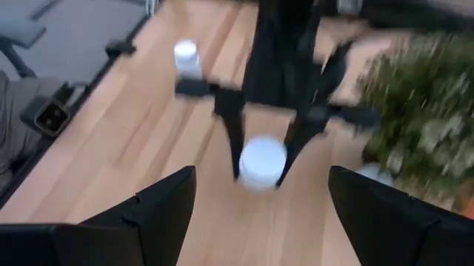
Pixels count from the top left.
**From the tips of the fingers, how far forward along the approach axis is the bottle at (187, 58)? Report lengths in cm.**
29.6 centimeters along the approach axis.

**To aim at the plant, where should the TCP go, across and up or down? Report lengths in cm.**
Needs 14.7 centimeters right and 2.1 centimeters up to point at the plant.

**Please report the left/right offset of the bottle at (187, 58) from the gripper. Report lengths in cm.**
Around 9.1 centimeters left.

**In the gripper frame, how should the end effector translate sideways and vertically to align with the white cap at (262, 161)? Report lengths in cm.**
The alignment correction needed for the white cap at (262, 161) in gripper coordinates is 0.9 centimeters right and 3.5 centimeters down.

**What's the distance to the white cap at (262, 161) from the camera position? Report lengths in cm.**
Approximately 19.8 centimeters.

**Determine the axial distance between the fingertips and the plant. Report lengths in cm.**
About 11.9 centimeters.

